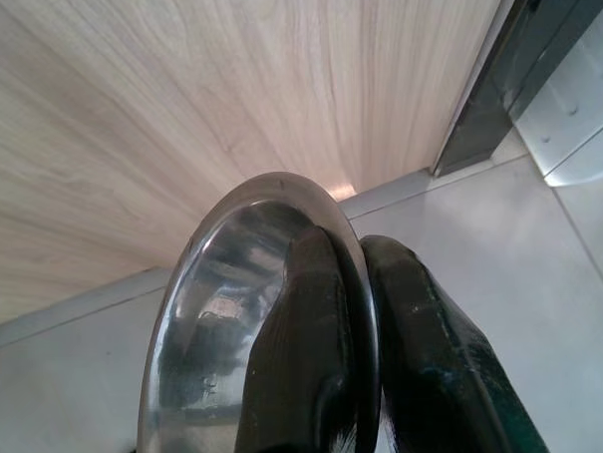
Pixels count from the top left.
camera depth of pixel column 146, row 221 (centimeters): 50
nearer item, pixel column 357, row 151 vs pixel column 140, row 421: pixel column 140, row 421
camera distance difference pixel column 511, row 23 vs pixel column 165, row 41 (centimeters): 10
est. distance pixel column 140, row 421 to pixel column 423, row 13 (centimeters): 34
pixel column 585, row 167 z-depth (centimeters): 55
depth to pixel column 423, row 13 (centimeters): 32
